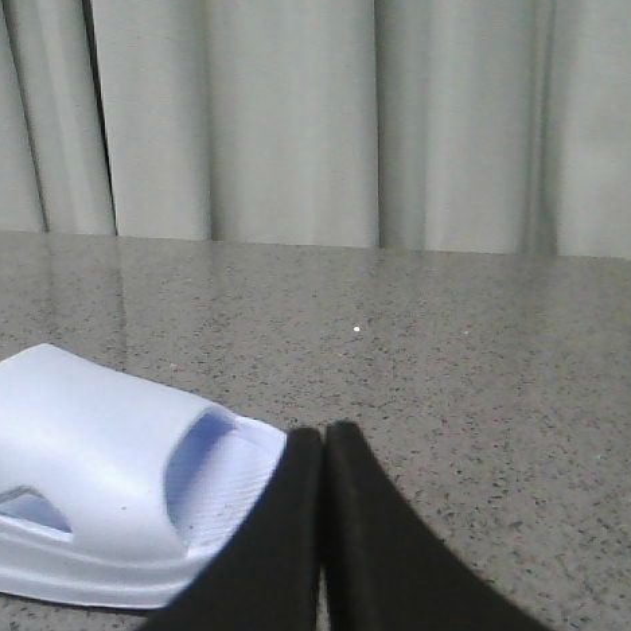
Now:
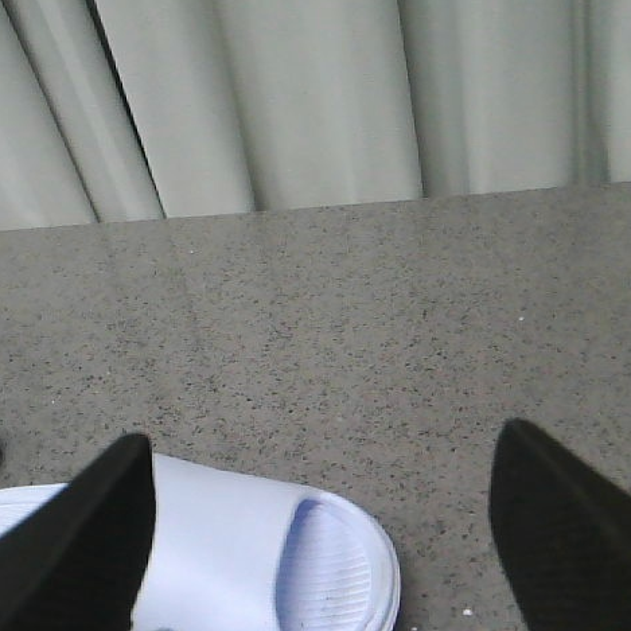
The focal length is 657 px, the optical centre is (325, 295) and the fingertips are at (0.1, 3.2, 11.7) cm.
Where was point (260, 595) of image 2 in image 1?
[148, 476]
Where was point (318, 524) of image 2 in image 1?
[230, 447]
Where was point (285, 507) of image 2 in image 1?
[186, 412]
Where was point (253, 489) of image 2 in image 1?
[152, 391]
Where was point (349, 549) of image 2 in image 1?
[257, 467]
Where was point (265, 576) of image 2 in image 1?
[155, 460]
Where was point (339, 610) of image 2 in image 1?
[236, 514]
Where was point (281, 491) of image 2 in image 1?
[183, 398]
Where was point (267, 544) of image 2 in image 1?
[159, 436]
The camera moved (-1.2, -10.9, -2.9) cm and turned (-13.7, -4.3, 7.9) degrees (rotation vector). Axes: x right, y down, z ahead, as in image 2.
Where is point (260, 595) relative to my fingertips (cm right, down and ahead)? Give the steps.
In image 1: (148, 476)
Lens distortion: small
With the camera's turn undone = (148, 476) rotated by (13.7, 4.3, -7.9) degrees = (220, 331)
Parallax in y = 331 - 595 = -264 px
Pixels from centre = 331 - 295 = 36 px
Depth = (focal length * move down - pixels from centre * move ahead) / parallax = (657 * (-10.9) - 36 * (-2.9)) / (-264) = (-7161.3 - (-104.4)) / (-264) = -7056.9 / (-264) = 26.7 cm
Right of the camera = (x - centre x) * depth / focal length = (260 - 325) * 26.7 / 657 = -2.6 cm
Down from the camera = (y - centre y) * depth / focal length = (595 - 295) * 26.7 / 657 = 12.2 cm
Offset = (right, down, depth) - fingertips = (-2.6, 12.2, 26.7) - (0.1, 3.2, 11.7) = (-2.7, 9.0, 15.0) cm
Between the fingers? no
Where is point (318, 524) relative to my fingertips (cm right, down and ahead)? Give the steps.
In image 1: (230, 447)
Lens distortion: small
With the camera's turn undone = (230, 447) rotated by (13.7, 4.3, -7.9) degrees = (292, 295)
Parallax in y = 295 - 524 = -229 px
Pixels from centre = 295 - 295 = 0 px
Depth = (focal length * move down - pixels from centre * move ahead) / parallax = (657 * (-10.9) - 0 * (-2.9)) / (-229) = (-7161.3 - 0) / (-229) = -7161.3 / (-229) = 31.3 cm
Right of the camera = (x - centre x) * depth / focal length = (318 - 325) * 31.3 / 657 = -0.3 cm
Down from the camera = (y - centre y) * depth / focal length = (524 - 295) * 31.3 / 657 = 10.9 cm
Offset = (right, down, depth) - fingertips = (-0.3, 10.9, 31.3) - (0.1, 3.2, 11.7) = (-0.4, 7.7, 19.6) cm
Between the fingers? no
